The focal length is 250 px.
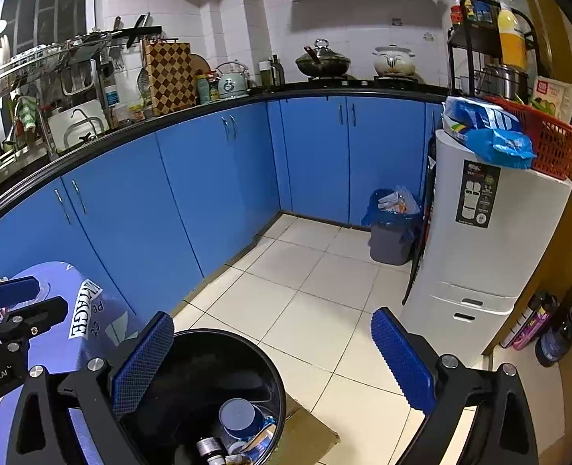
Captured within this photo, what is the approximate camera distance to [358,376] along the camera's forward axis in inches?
26.68

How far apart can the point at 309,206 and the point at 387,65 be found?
94.1 centimetres

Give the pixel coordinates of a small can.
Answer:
[206,448]

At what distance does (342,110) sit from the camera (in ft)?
3.43

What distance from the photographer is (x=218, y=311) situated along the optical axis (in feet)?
3.22

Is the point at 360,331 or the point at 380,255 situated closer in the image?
the point at 360,331

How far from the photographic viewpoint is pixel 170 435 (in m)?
0.28

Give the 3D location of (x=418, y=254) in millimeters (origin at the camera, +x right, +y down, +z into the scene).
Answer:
(461, 72, 762)

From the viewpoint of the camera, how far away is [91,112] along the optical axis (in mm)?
786

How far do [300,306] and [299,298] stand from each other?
0.04 metres

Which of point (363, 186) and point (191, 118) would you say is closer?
point (191, 118)

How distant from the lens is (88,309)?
0.25m

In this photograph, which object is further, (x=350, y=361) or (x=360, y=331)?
(x=360, y=331)

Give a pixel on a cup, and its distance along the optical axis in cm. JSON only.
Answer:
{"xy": [238, 412], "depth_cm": 35.1}

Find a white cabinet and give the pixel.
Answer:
(489, 250)

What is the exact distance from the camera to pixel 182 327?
2.983ft

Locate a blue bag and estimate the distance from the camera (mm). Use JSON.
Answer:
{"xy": [390, 217], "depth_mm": 966}

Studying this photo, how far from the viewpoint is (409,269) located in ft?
3.50

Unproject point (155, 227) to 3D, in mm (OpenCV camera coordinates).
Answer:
(-479, -22, 814)

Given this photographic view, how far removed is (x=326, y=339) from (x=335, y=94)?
1058mm

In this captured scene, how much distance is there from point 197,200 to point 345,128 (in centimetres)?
76.0
